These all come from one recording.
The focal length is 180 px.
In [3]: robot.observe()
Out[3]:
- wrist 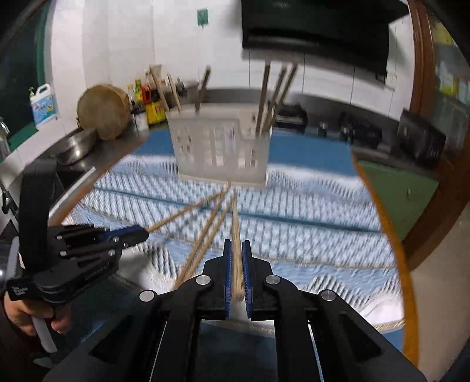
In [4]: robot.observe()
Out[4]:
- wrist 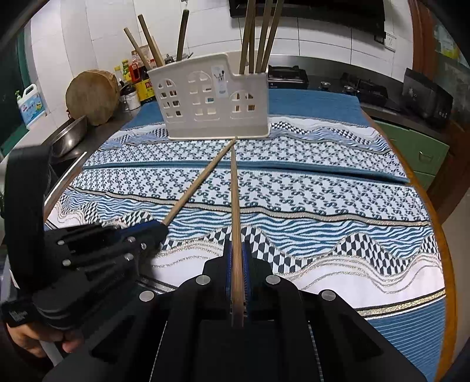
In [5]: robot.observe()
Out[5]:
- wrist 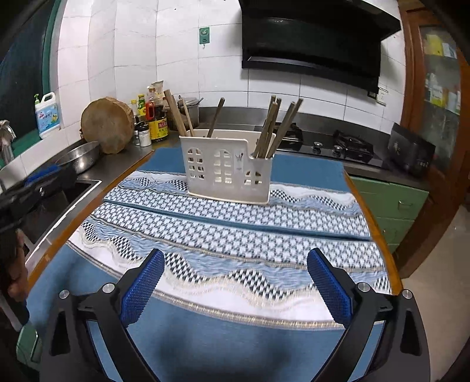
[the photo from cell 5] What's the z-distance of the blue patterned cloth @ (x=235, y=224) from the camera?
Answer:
34.5 cm
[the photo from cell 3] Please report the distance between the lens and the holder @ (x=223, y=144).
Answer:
30.2 cm
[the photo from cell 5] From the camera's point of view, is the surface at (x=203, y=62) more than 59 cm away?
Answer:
Yep
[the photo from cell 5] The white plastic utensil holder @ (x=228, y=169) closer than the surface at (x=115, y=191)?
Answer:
Yep
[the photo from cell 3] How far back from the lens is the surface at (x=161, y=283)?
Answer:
21.0 cm
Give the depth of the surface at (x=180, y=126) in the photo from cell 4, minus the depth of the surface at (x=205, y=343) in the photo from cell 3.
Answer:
14.2 cm
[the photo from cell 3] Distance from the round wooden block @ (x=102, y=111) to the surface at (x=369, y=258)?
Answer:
106.1 cm
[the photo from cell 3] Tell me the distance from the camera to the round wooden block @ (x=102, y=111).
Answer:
61.9 cm
